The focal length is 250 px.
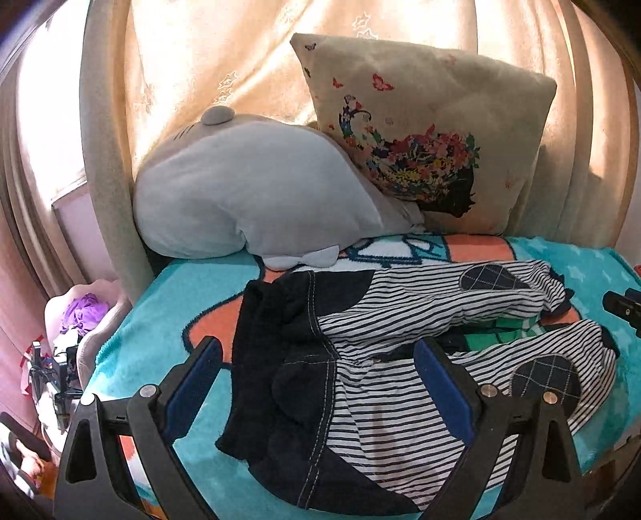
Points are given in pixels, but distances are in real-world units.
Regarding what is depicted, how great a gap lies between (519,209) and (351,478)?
0.49 m

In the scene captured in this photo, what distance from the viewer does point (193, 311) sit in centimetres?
26.5

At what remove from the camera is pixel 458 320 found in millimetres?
207

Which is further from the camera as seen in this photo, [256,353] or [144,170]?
[144,170]

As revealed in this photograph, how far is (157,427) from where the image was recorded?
0.163 ft

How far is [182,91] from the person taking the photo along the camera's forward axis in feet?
0.82

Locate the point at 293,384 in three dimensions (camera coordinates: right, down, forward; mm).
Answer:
(-19, 87, 171)

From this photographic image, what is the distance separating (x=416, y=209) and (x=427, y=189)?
51mm

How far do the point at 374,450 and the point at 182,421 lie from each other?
0.446 feet

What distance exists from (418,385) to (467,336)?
81 millimetres

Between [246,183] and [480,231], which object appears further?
[480,231]

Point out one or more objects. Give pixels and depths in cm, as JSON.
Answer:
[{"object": "turquoise star-print fleece blanket", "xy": [168, 296], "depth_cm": 28.7}]

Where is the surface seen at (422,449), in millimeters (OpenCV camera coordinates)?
(77, 133, 134)

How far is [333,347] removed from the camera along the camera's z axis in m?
0.21

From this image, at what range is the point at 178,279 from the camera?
318 mm

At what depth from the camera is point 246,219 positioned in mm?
298

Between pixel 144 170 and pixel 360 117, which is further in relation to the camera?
pixel 144 170

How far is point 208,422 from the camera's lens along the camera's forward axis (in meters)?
0.16
